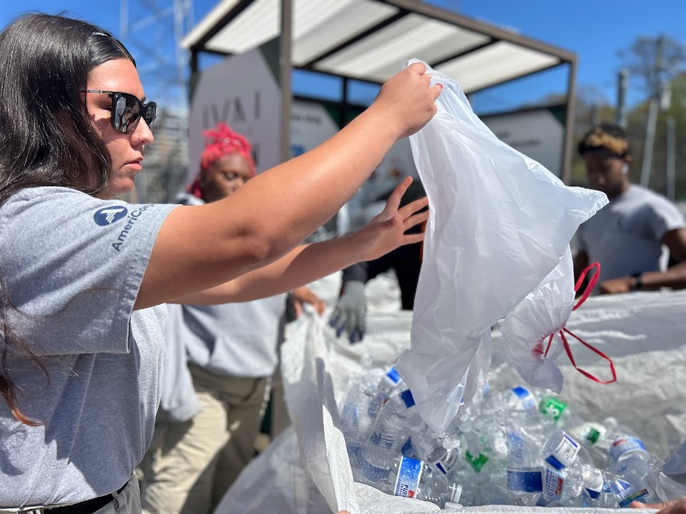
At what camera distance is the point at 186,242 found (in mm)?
661

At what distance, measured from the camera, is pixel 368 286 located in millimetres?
4055

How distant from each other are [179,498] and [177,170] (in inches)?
431

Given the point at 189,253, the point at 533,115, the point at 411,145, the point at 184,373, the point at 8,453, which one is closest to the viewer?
the point at 189,253

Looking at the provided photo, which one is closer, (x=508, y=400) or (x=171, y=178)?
(x=508, y=400)

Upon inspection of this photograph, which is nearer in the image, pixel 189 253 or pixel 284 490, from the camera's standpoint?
pixel 189 253

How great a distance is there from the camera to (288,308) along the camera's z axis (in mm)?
2367

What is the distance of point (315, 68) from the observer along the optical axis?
5.57m

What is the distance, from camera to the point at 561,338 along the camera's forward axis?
3.74 ft

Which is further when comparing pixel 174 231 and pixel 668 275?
pixel 668 275

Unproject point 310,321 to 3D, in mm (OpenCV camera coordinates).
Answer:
(-128, 254, 1959)

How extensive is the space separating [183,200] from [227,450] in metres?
1.18

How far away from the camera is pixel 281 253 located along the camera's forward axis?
0.70 meters

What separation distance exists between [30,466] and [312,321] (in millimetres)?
1209

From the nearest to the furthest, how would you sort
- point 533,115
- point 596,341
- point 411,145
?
1. point 411,145
2. point 596,341
3. point 533,115

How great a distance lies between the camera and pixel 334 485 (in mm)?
940

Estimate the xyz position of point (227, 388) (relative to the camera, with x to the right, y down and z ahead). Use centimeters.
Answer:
(-51, 58, 219)

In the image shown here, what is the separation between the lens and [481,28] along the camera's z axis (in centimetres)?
369

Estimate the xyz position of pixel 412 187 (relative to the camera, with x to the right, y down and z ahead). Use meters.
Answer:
(0.33, -0.33, 2.33)

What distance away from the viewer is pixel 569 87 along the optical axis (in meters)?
4.25

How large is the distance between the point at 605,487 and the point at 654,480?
104mm

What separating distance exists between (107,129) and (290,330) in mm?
1272

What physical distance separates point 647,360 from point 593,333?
0.55 feet
